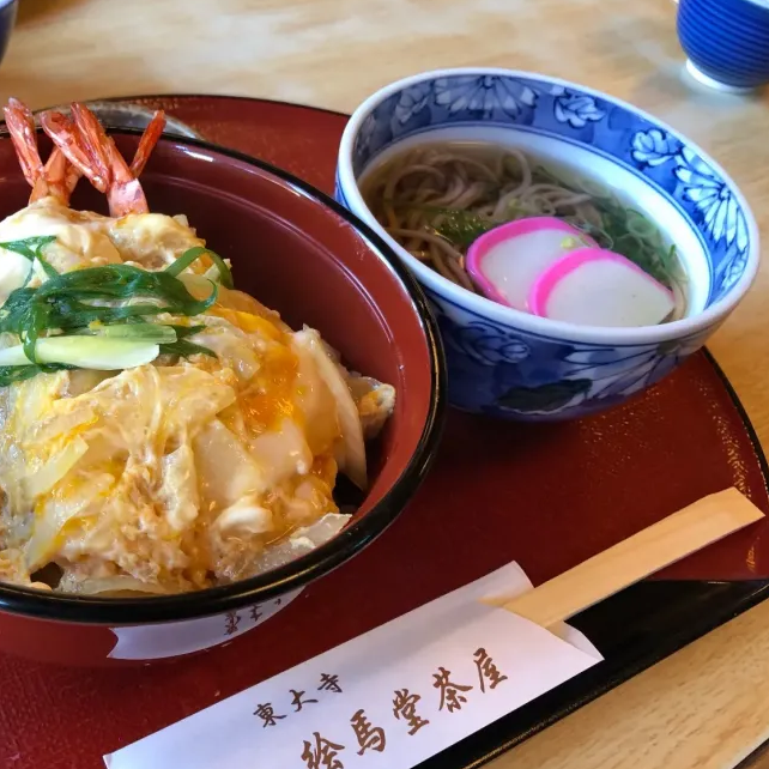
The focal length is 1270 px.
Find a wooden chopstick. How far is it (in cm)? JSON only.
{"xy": [637, 557], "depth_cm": 33.3}
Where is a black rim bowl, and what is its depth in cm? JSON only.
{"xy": [74, 603], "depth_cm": 25.3}
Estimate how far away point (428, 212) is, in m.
0.39
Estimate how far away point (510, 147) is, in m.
0.41
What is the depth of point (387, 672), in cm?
30.1
